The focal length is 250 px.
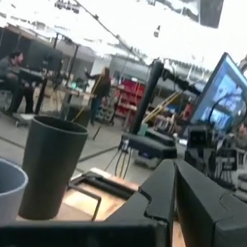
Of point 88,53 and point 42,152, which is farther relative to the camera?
point 88,53

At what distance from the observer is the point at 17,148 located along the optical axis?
9.272 feet

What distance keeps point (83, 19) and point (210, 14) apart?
2274mm

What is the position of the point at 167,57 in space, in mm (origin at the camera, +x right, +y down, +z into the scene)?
(806, -1199, 4428)

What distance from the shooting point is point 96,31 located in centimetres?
464.1

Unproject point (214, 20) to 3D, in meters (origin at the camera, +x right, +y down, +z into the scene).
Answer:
(1.531, -1.724, 3.962)

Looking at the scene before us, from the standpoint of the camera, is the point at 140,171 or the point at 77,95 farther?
the point at 77,95

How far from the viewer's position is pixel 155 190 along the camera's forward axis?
75 mm

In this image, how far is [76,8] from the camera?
457.5 centimetres

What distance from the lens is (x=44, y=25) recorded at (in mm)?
4704

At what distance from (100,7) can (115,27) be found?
0.453m

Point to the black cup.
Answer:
(50, 167)

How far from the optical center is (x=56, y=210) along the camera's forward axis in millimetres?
357

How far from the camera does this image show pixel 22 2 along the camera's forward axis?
4671mm

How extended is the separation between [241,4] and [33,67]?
11.430ft

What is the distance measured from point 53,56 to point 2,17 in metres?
1.194

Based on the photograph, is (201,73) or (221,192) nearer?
(221,192)

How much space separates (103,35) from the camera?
4.636 m
